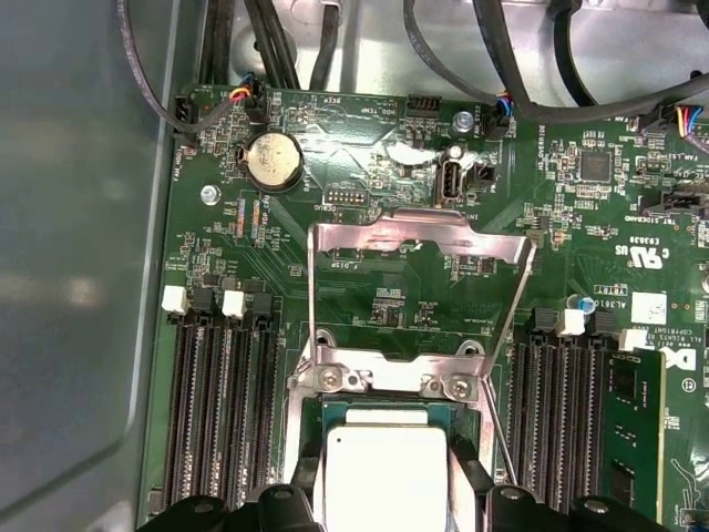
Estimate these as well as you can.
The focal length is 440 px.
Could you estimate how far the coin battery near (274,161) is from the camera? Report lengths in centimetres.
It's roughly 16.3 centimetres from the lens.
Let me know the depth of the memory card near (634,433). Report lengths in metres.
About 0.139 metres.
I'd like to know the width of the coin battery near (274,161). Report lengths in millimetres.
Maybe 24 millimetres.
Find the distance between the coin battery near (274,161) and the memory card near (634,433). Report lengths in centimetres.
~15.3 centimetres
